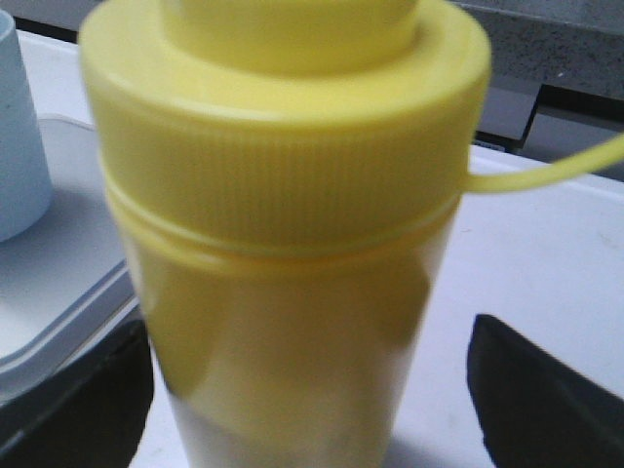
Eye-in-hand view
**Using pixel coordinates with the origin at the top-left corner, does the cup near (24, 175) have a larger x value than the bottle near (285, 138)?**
no

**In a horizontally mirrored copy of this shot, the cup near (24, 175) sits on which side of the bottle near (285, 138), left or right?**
right

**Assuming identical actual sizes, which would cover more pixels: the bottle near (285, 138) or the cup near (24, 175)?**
the bottle

